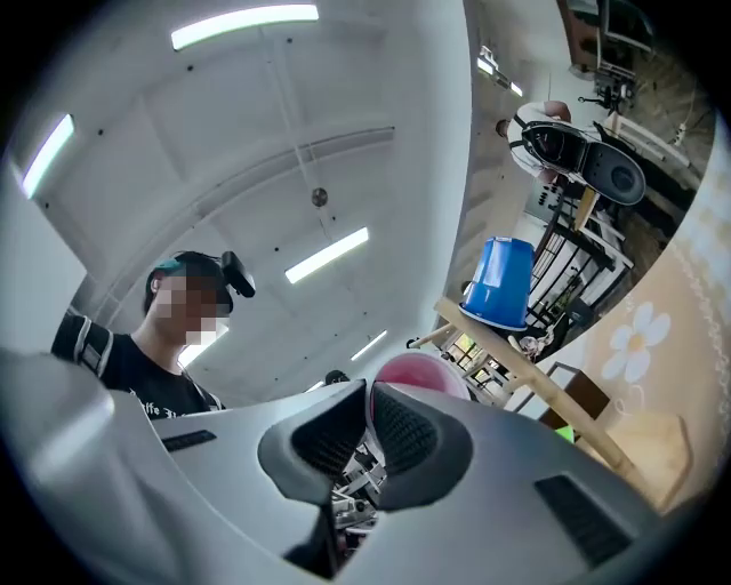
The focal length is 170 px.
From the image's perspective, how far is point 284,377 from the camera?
4281 mm

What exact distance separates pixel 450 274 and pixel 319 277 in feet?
8.479

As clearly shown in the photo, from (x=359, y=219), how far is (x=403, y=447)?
324.8 cm

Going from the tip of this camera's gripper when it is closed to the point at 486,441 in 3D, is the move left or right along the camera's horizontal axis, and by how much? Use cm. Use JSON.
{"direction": "right", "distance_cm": 4.8}

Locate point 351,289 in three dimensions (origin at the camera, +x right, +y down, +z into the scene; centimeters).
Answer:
(-44.2, -16.3, 393.3)

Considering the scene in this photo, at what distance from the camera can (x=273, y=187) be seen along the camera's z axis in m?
1.844

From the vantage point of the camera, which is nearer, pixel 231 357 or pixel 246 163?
pixel 246 163

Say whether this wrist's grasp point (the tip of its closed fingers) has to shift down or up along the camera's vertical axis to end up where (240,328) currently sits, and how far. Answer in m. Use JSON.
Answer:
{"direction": "down", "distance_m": 0.531}

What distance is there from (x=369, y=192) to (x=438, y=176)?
1.179m

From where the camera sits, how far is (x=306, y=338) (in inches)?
157.23

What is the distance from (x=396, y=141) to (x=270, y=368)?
5346mm

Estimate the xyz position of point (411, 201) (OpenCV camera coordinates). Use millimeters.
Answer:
(713, -1648, 2726)

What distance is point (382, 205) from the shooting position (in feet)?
9.958

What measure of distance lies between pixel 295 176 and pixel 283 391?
548.6cm

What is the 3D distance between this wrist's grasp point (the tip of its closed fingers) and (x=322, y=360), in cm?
538.1

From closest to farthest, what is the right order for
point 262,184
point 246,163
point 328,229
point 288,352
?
point 246,163 → point 262,184 → point 328,229 → point 288,352

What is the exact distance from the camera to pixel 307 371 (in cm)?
479.6

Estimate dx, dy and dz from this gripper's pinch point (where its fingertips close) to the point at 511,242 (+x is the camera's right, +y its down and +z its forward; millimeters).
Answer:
(133, -102, 20)

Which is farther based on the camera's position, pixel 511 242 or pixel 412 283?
pixel 412 283

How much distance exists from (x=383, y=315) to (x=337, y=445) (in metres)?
5.339

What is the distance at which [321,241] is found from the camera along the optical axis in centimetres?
280.1

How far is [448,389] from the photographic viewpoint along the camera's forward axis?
11.8cm

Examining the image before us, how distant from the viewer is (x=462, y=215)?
2.244m

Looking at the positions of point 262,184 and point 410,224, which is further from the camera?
point 410,224

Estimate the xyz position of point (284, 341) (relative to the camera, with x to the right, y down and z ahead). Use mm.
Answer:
(-1930, 1000, 3605)

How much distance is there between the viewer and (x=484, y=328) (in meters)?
0.158

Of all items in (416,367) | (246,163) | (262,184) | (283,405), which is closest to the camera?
(283,405)
